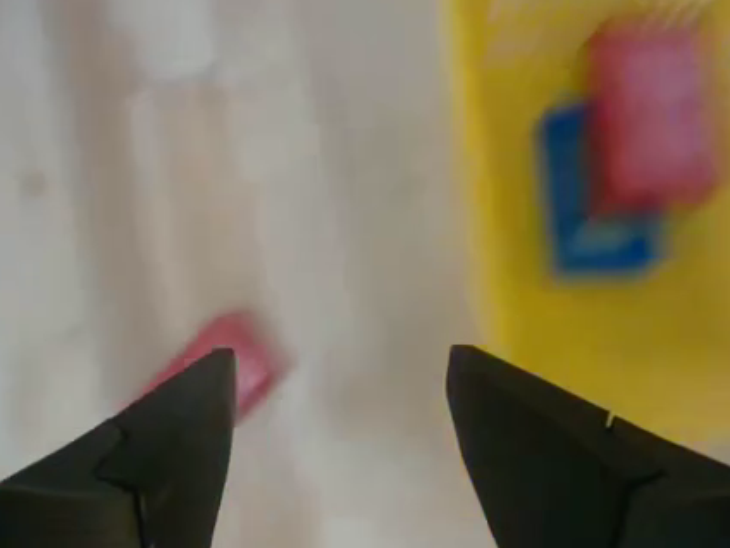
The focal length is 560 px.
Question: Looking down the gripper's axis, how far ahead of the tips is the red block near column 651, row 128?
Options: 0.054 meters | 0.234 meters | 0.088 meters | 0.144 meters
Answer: 0.088 meters

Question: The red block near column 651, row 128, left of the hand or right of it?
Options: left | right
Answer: right

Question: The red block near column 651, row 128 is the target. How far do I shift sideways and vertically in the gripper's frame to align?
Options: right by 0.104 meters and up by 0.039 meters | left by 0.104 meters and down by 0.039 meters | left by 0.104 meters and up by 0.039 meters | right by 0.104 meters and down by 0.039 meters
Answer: right by 0.104 meters and up by 0.039 meters

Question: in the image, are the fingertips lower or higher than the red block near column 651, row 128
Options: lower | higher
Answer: lower

